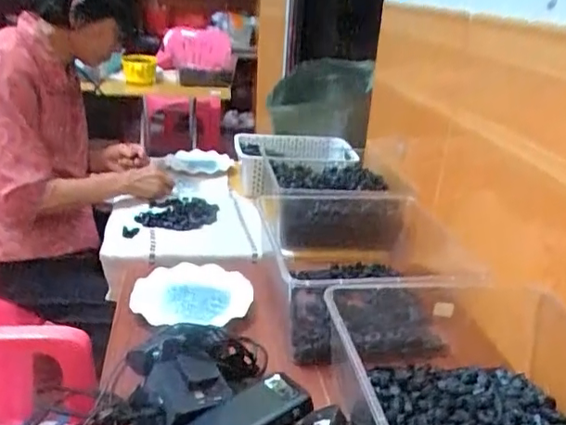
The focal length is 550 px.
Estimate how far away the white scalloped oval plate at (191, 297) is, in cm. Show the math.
Endpoints: (130, 293), (254, 294)
Actual span ≈ 20.2 cm
Apparent span = sqrt((254 - 130)^2 + (294 - 293)^2) = 124 px
Depth = focal length * actual span / apparent span = 550 * 20.2 / 124 = 89.6 cm
